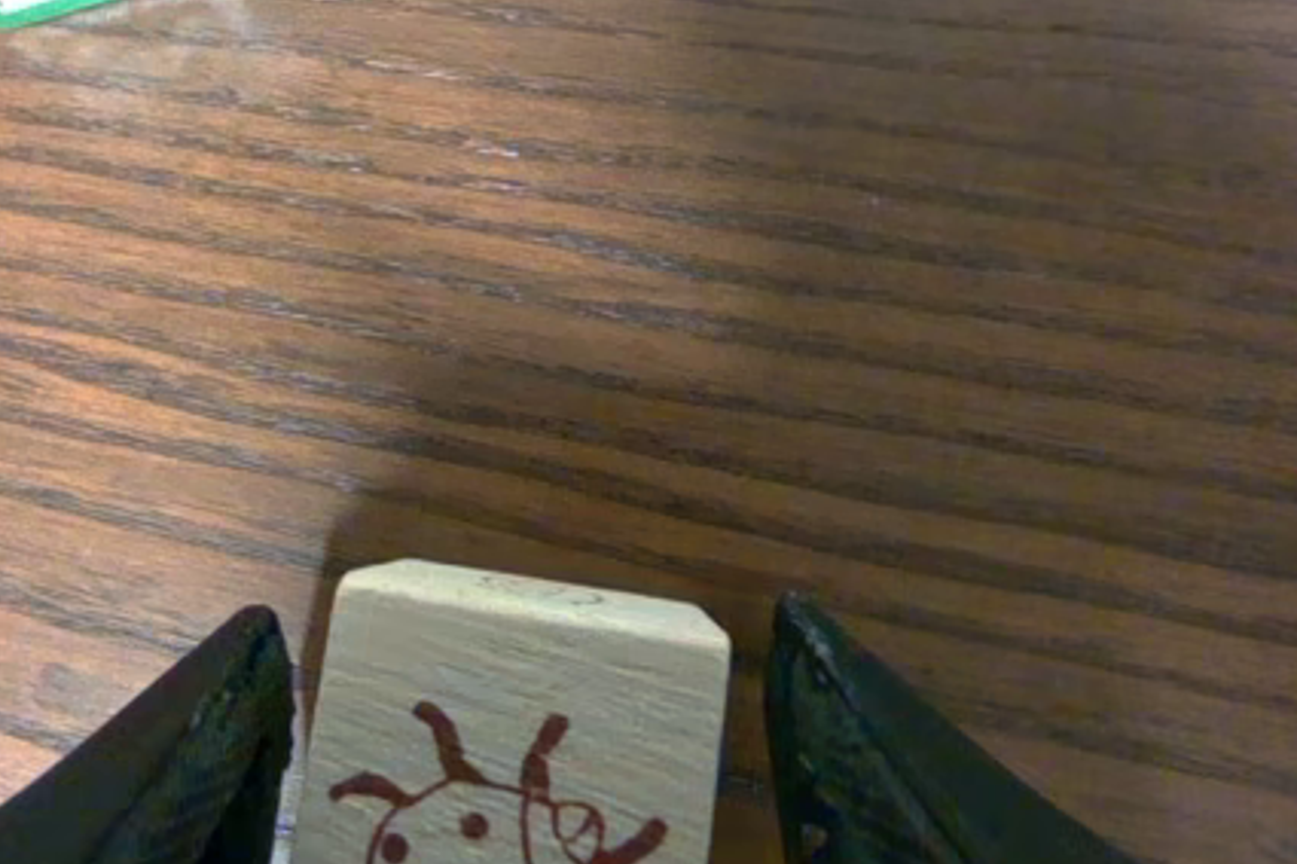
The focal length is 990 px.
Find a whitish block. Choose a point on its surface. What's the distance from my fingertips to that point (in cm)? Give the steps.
Where the fingertips would meet: pixel (507, 692), depth ≈ 9.5 cm
Whitish block: pixel (514, 746), depth ≈ 7.2 cm
Forward = object depth - fingertip depth = 7.2 - 9.5 = -2.3 cm
Right of the fingertips ≈ 0.1 cm
Down from the fingertips ≈ -0.4 cm
Total distance = sqrt(forward^2 + right^2 + down^2) = sqrt((-2.3)^2 + 0.1^2 + (-0.4)^2) = 2.3 cm
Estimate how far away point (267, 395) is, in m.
0.113
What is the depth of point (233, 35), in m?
0.122
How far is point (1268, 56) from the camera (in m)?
0.110
